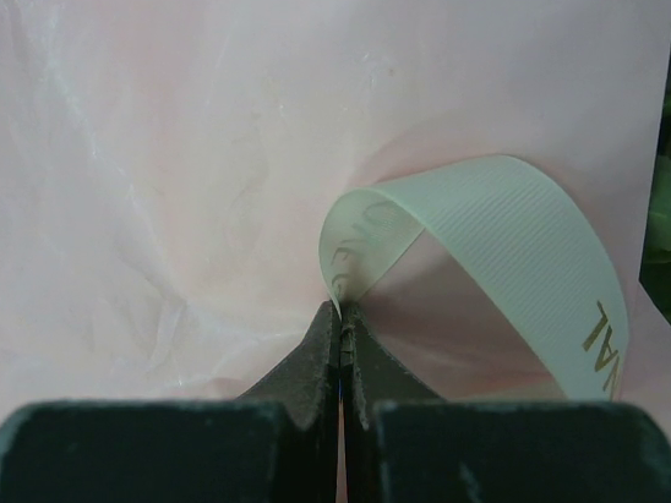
[request] Estimate depth: pixel column 145, row 268. (Unit: centimeters)
[reply] It's about 15.9 centimeters away.
[request] In terms of depth, which comes first from the camera: pixel column 123, row 406 or pixel column 23, row 247?
[reply] Pixel column 123, row 406 is nearer the lens.
[request] need distance pixel column 165, row 382 to pixel column 235, row 134
(Unit: centimeters)
[reply] ~9.3 centimeters
[request] So how far away from us is pixel column 235, row 134 in this picture in centimeters?
[reply] That's 13.8 centimeters.
[request] Tell me which of pixel column 430, row 115 and pixel column 63, row 189 is more distant from the lens.
[reply] Probably pixel column 63, row 189.
